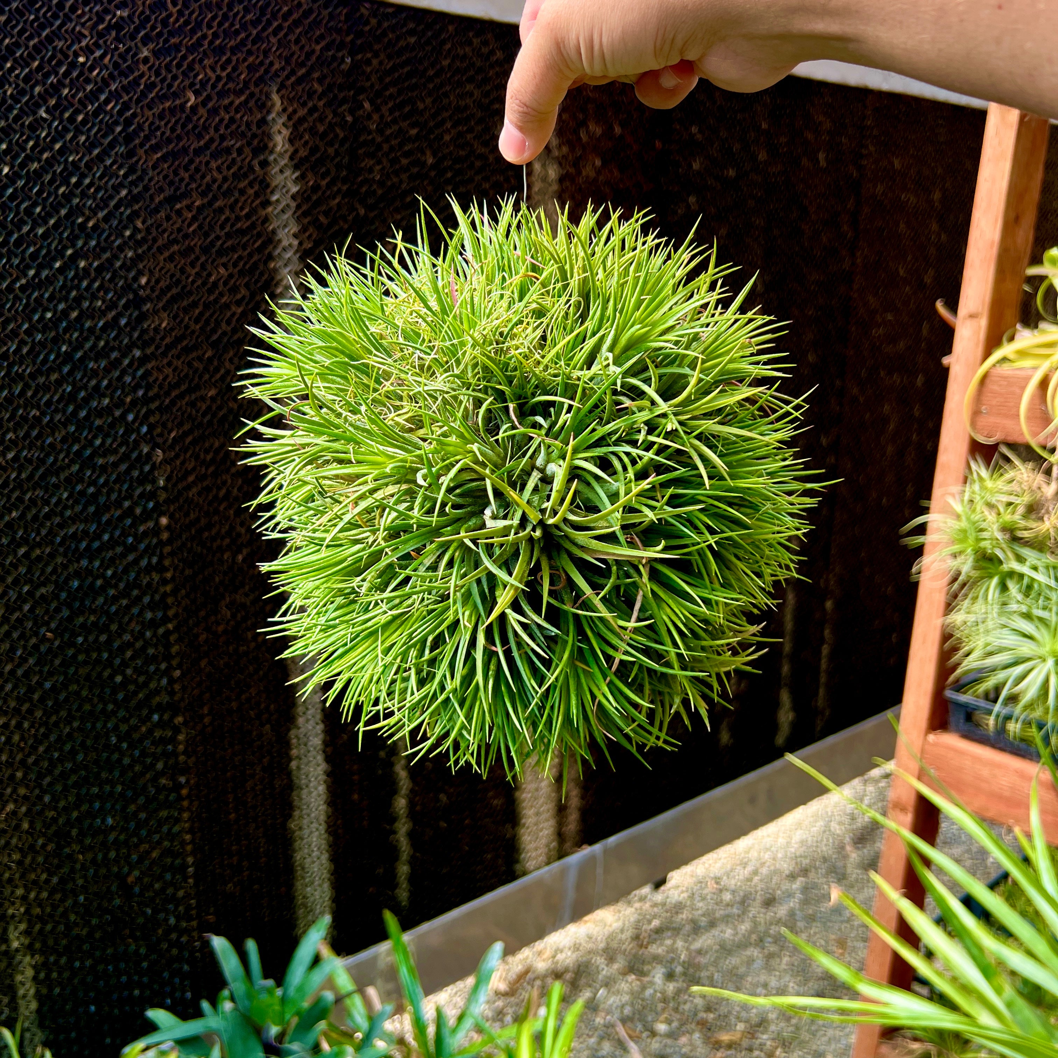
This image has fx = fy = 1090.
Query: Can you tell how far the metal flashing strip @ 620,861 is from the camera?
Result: 50.9in
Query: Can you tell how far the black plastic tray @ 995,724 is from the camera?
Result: 35.3in
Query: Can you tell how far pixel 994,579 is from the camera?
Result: 33.6in
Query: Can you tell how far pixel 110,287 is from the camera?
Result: 32.6in
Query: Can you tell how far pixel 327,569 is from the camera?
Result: 23.7in
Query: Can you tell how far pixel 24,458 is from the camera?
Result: 32.2in
